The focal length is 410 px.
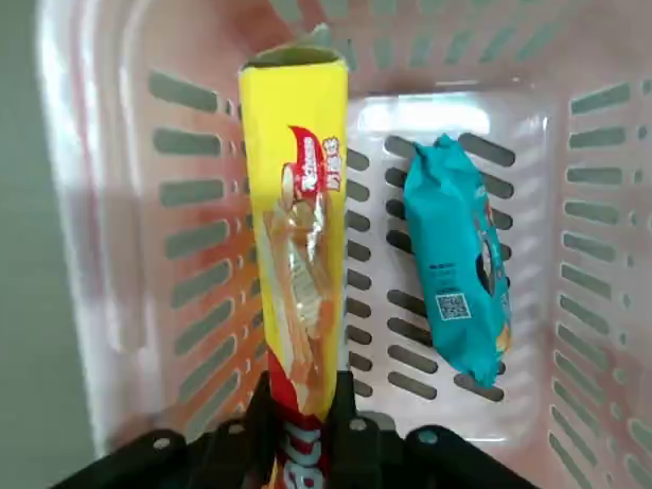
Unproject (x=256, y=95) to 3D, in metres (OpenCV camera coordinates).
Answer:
(-0.021, -0.045, 0.123)

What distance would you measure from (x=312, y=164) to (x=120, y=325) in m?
0.070

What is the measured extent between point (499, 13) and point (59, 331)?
322 mm

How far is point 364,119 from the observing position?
0.235 meters

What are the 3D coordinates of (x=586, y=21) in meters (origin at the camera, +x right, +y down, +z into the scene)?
(0.099, -0.084, 0.153)

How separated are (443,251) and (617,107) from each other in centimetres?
9.3

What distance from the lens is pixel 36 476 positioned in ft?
1.027

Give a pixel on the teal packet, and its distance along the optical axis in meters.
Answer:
(460, 271), 0.197 meters

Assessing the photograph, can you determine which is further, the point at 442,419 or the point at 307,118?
the point at 442,419

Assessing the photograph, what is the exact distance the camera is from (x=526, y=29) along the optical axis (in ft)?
0.535

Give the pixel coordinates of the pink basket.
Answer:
[87, 254]

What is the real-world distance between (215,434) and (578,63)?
0.208 m

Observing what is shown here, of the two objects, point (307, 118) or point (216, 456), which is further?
point (307, 118)

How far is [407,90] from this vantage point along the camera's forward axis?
0.745 feet

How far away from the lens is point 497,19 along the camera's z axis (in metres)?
0.154

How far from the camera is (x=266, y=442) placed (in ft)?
0.401

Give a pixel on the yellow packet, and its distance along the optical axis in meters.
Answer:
(297, 264), 0.123 meters

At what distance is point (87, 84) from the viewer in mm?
100

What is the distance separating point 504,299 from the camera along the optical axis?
217 millimetres

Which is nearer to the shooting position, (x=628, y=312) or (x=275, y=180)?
(x=275, y=180)
